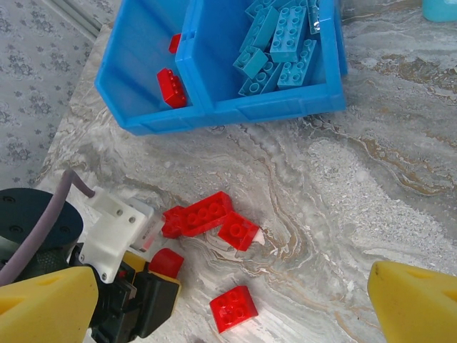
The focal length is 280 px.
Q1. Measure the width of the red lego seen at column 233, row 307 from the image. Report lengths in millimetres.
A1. 44 mm

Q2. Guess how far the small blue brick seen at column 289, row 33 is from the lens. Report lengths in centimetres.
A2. 31.8 cm

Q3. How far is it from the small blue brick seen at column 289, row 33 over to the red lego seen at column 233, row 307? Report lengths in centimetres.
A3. 30.4 cm

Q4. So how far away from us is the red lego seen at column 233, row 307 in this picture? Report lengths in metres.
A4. 0.278 m

